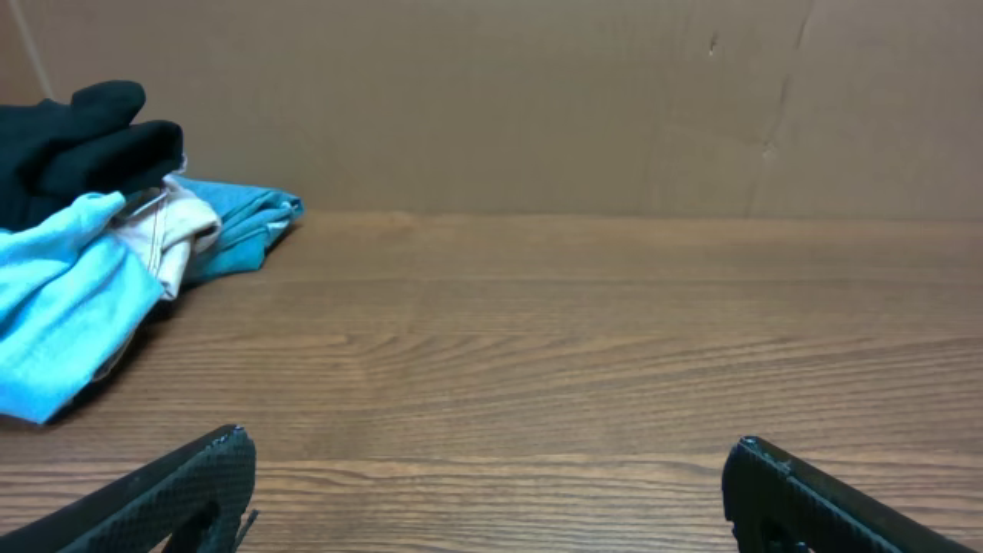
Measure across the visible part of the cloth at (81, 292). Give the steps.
Actual size ≈ 12.8 cm
Edge pixels: (81, 195), (81, 389)
Apparent size = 389 - 195 = 194 px
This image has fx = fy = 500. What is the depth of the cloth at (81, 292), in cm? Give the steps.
Depth = focal length × actual size / apparent size = 500 × 12.8 / 194 = 33.0 cm
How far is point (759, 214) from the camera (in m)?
0.644
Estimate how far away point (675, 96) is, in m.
0.569
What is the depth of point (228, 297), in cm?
43.8
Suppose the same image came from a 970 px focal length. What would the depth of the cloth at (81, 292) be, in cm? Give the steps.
Depth = focal length × actual size / apparent size = 970 × 12.8 / 194 = 64.0 cm
